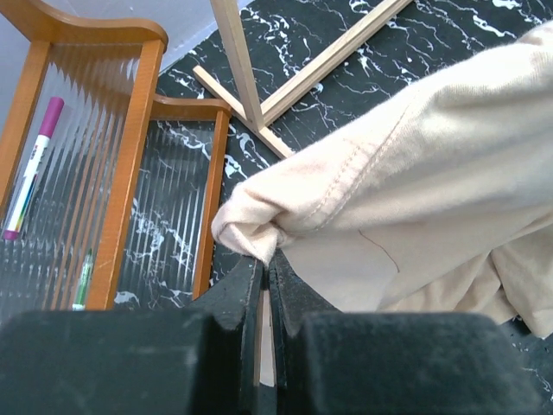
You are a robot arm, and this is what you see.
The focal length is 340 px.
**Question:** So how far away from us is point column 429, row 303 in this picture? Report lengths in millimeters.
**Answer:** Roughly 372 millimeters from the viewpoint.

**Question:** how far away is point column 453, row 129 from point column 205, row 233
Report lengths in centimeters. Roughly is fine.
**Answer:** roughly 33 centimeters

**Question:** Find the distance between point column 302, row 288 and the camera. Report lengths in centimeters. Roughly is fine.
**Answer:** Estimated at 9 centimeters.

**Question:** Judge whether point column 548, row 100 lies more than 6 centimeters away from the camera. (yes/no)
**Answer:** Yes

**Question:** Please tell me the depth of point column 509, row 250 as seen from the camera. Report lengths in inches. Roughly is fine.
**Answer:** Around 14 inches.

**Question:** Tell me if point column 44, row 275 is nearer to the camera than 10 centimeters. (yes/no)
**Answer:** No

